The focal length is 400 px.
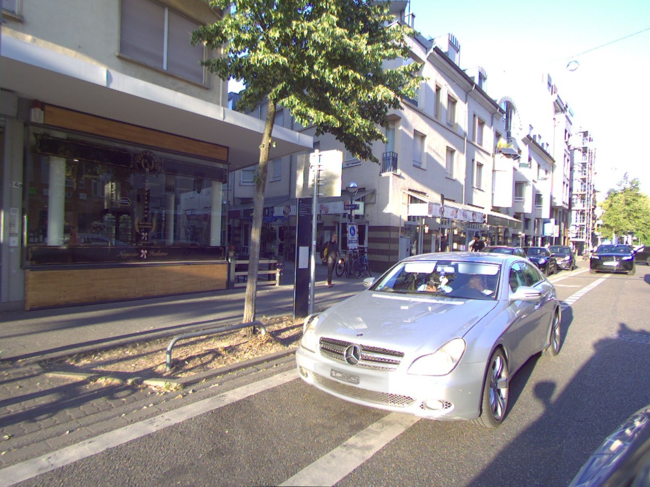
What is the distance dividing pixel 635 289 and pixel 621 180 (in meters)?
52.1

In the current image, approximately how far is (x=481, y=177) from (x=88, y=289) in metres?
25.4

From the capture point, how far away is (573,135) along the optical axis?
50.2m

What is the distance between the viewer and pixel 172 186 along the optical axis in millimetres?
11566

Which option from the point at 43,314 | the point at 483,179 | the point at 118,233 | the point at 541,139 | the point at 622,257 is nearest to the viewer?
the point at 43,314

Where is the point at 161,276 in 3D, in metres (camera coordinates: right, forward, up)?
(-3.71, 8.86, -0.71)

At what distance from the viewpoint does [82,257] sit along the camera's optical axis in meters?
7.53

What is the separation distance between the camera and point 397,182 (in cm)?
1778

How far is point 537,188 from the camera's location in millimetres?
39999

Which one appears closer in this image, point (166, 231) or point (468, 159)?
point (166, 231)

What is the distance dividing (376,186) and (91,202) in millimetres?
12431

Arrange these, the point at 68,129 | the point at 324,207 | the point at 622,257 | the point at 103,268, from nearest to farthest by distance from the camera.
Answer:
the point at 68,129 → the point at 103,268 → the point at 324,207 → the point at 622,257

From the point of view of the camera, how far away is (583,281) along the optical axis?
17279mm

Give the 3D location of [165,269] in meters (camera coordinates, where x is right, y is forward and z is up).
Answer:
(-3.63, 8.96, -0.57)

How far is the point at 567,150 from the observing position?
47.3 metres

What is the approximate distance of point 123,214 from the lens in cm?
2068

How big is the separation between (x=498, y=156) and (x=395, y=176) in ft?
49.5

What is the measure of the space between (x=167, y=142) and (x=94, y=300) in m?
3.66

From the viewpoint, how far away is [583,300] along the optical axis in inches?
444

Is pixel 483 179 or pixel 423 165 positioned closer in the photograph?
pixel 423 165

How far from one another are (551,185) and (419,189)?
27527 millimetres

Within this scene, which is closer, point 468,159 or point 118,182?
point 118,182

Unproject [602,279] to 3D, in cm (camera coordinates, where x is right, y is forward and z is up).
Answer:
(1170, 1807, -147)
